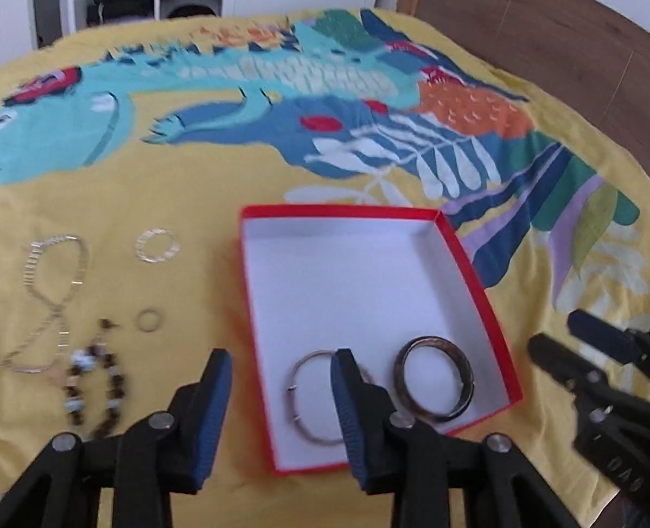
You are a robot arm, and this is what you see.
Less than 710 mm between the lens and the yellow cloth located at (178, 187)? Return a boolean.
True

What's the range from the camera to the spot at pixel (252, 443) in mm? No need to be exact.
About 189 mm.

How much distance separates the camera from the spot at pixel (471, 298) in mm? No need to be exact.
About 289 mm.

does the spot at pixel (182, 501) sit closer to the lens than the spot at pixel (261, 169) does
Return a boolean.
True

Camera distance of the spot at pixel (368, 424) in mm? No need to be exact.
About 80 mm.

